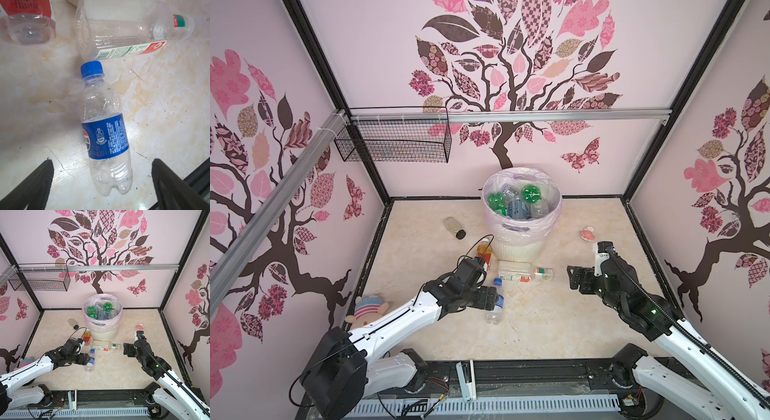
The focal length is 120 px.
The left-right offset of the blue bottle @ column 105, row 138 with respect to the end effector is 0.5 centimeters to the right.
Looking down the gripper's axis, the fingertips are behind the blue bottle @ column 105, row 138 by 3.9 centimeters.
